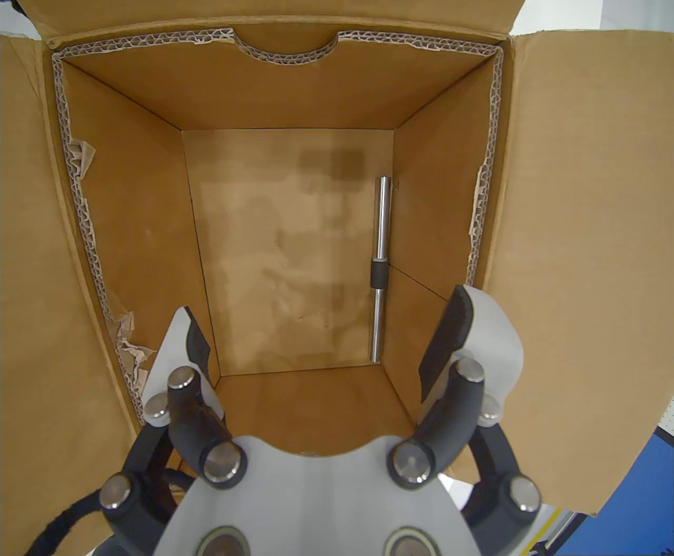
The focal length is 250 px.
**Find the depth of the open cardboard box at x=131, y=211. Roughly is fine.**
185 mm

**Find the depth of the single metal rod at x=382, y=220. Roughly is fine.**
282 mm

**Find the depth of the surface at x=488, y=254. Roughly is fine.**
152 mm

